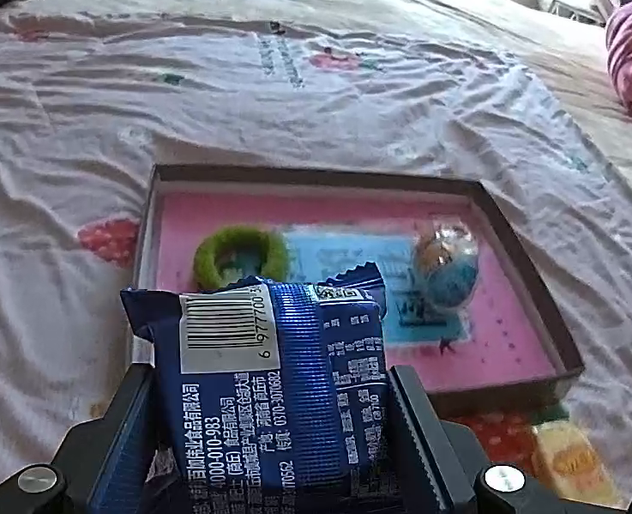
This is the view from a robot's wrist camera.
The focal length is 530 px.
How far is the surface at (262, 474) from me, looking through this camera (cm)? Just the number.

10.1

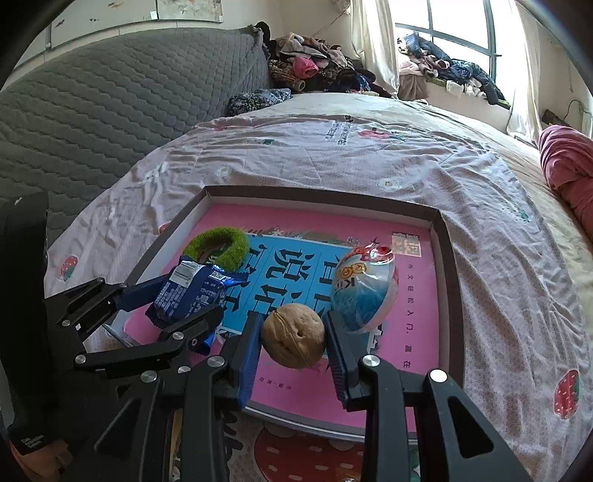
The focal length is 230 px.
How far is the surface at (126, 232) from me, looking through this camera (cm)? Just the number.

29.9

